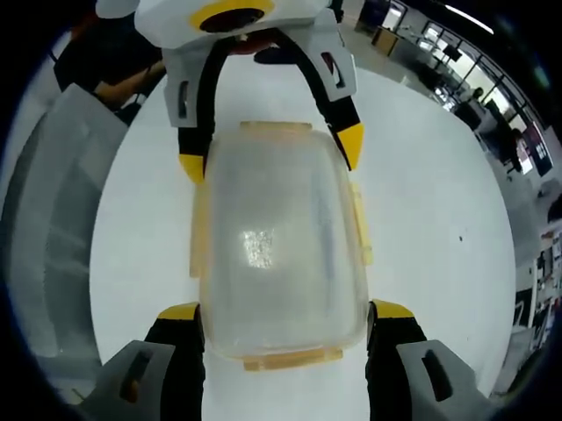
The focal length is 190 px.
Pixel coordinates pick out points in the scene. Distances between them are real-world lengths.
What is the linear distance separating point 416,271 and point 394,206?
0.308 ft

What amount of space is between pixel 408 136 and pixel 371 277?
0.29 metres

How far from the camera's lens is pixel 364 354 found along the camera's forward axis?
0.15 meters

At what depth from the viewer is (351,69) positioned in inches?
3.25

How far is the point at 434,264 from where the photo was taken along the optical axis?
19.8 cm

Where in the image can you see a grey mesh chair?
(61, 218)

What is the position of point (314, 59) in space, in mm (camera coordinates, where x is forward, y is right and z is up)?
(80, 18, 92)

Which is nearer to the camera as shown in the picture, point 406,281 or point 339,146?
point 339,146

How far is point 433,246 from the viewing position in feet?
0.68

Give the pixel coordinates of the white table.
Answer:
(439,218)

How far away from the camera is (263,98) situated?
0.850 ft

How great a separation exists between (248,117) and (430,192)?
1.038 ft

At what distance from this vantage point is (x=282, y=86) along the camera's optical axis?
0.914 ft

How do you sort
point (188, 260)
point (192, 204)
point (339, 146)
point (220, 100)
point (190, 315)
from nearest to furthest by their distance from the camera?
point (190, 315), point (339, 146), point (188, 260), point (192, 204), point (220, 100)

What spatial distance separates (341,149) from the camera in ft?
0.42

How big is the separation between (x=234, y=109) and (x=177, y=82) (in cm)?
17.3

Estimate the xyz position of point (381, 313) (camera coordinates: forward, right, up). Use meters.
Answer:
(0.081, 0.053, -0.053)

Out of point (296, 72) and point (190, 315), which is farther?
point (296, 72)

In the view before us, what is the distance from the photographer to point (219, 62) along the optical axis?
9.3cm
